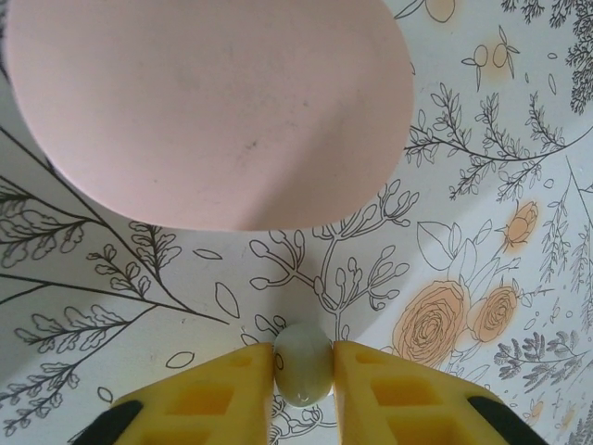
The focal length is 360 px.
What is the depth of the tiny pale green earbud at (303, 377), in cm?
8.6
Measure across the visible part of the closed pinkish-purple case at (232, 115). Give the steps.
Actual size ≈ 5.7 cm
Edges: (23, 115), (411, 115)
Size in the image = 411 - 23 = 388 px
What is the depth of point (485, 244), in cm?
13.3
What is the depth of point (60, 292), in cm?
6.7
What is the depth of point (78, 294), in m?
0.069
